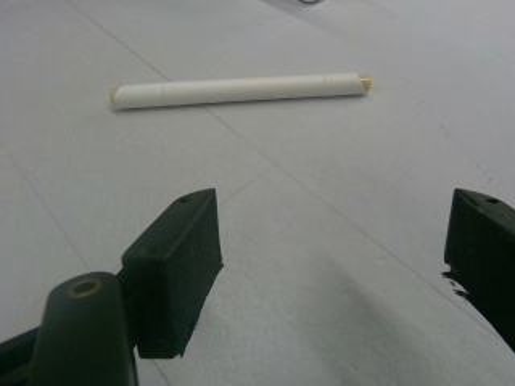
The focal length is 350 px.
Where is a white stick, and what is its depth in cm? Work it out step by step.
Position in the image: (238, 90)
Endpoints: (111, 98), (370, 82)
Apparent span = √((370 - 111)² + (98 - 82)²) = 259 px
True span ≈ 14.7 cm
Distance from the camera = focal length · true span / apparent span = 350 · 14.7 / 259 = 19.9 cm
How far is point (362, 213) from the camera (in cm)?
16.2
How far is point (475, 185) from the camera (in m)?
0.174
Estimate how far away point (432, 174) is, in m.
0.177
